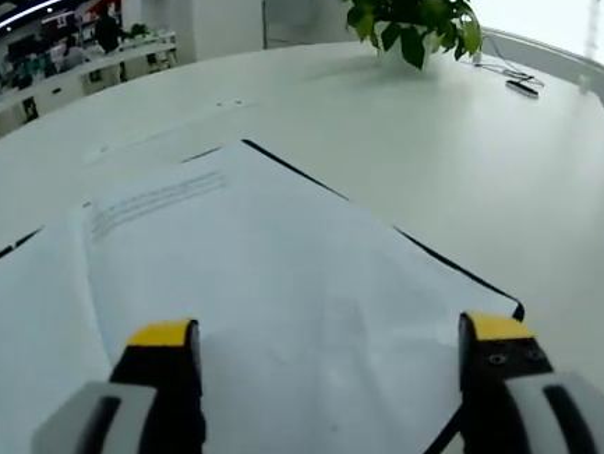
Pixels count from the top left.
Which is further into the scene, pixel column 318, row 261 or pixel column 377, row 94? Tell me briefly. It would be pixel column 377, row 94.
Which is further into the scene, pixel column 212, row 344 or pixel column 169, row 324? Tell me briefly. It would be pixel column 212, row 344.
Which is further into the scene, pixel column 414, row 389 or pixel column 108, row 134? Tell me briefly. It would be pixel column 108, row 134.
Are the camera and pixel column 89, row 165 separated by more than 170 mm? yep
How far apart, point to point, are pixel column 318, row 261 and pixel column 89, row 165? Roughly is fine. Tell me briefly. About 331 mm, straight-line.
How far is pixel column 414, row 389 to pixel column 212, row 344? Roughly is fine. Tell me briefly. Looks like 97 mm.
